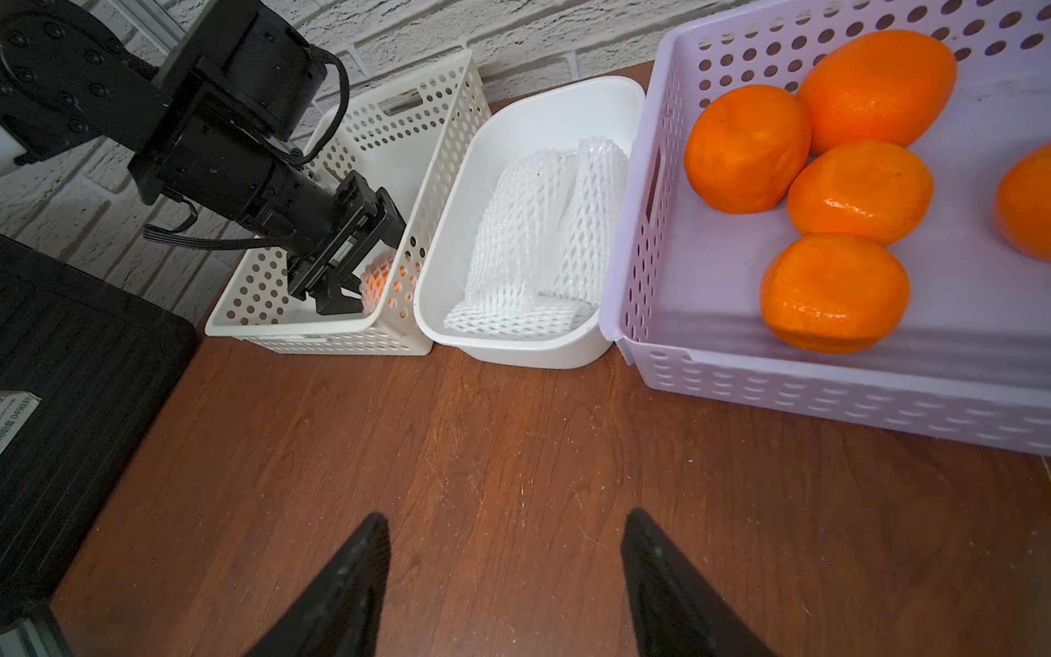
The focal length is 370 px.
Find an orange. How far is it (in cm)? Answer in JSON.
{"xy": [750, 138], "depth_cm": 22.6}
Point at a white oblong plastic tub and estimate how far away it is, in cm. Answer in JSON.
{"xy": [596, 108], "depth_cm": 33.6}
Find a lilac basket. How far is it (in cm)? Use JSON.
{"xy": [676, 261], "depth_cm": 27.7}
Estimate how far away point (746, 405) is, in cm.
22.0
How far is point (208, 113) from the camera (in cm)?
24.4
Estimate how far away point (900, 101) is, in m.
0.215
